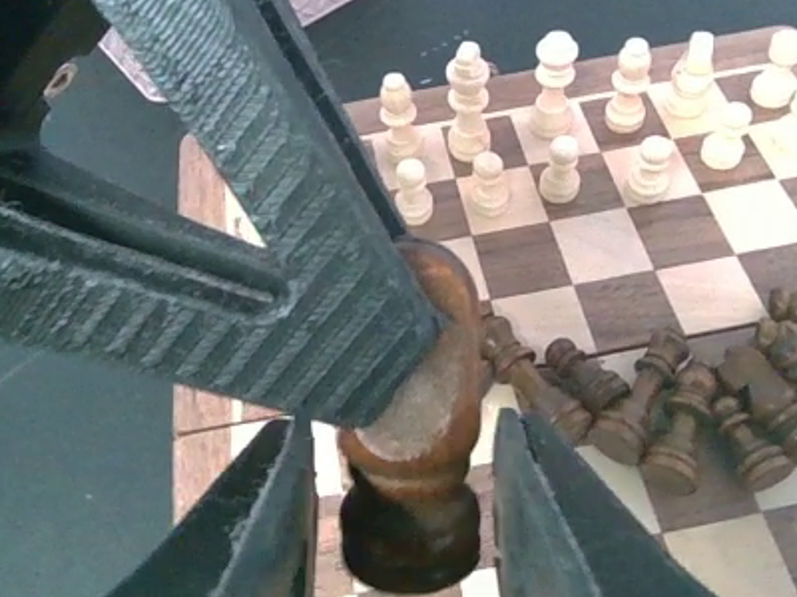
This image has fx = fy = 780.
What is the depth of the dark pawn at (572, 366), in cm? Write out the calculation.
Actual size: about 2.8 cm
Endpoints: (548, 346), (615, 402)
Size in the image = sqrt((615 - 548)^2 + (402 - 346)^2) = 87 px
Depth = focal length * actual size / size in the image = 780 * 2.8 / 87 = 25.1 cm
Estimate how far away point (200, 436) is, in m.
0.260
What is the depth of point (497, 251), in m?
0.296
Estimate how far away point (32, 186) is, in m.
0.097
